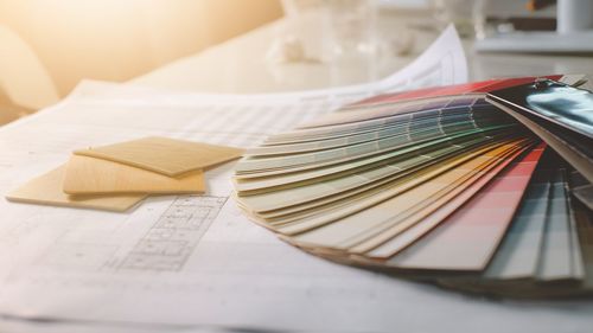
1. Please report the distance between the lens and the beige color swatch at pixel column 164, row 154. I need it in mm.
Around 641 millimetres.
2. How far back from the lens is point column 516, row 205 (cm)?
50.9 centimetres.
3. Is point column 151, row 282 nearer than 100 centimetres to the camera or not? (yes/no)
Yes.
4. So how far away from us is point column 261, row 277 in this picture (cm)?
Close to 49.7 centimetres.
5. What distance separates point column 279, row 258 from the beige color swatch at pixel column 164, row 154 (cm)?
I'd say 16.5 centimetres.
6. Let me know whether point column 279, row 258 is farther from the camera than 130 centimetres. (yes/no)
No.
